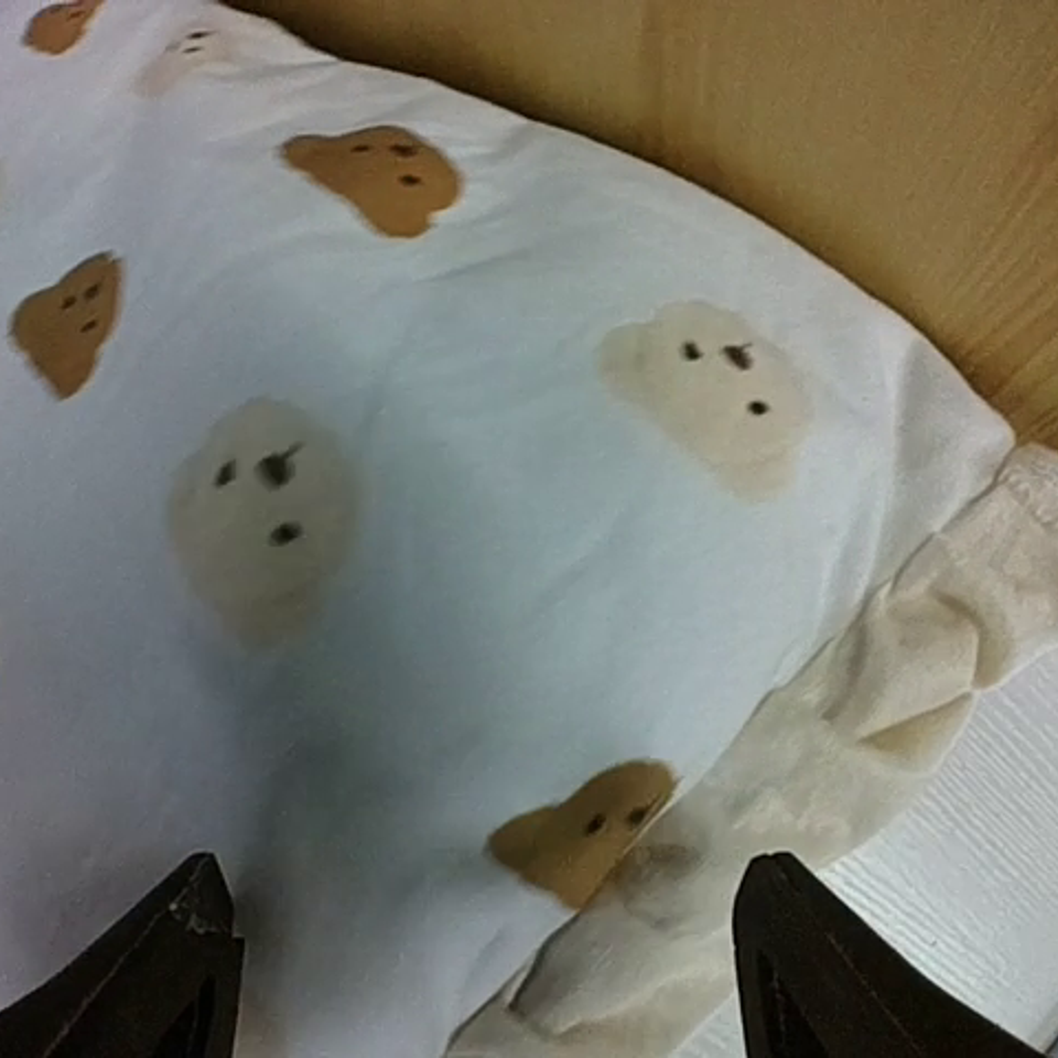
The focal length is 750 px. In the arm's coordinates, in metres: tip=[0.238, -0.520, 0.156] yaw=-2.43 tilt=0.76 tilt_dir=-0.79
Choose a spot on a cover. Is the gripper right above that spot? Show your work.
Cover: pixel (364, 508)
Spot straight below the gripper: (502, 882)
Error right in the picture ≈ -0.020 m
Error up in the picture ≈ 0.058 m
Picture right, in the arm's axes = (cos(yaw), sin(yaw)) = (cos(-2.43), sin(-2.43)) = (-0.757, -0.653)
Picture up, in the arm's axes = (-sin(yaw), cos(yaw)) = (0.653, -0.757)
Move = error right × picture right + error up × picture up = -0.020 × (-0.757, -0.653) + 0.058 × (0.653, -0.757) = (0.053, -0.031) m
New position = tip + move = (0.238, -0.520) + (0.053, -0.031) = (0.291, -0.551) m
Distance to move = √(0.053² + (-0.031)²) = 0.061 m
Lined up (within 0.02 m)? 0.061 ≥ 0.02, so no
